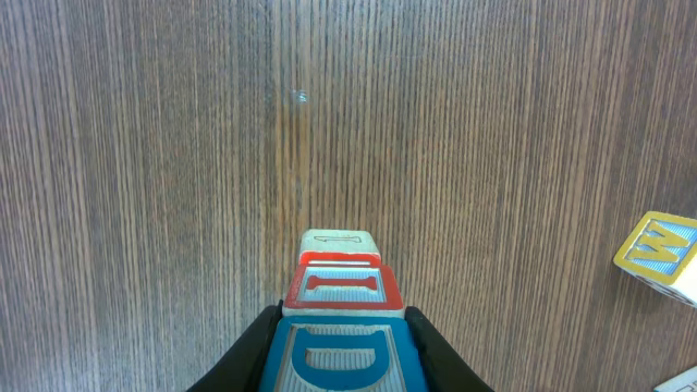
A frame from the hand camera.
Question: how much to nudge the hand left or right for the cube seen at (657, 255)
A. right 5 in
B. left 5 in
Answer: A

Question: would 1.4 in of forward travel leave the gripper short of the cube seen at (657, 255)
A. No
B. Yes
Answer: B

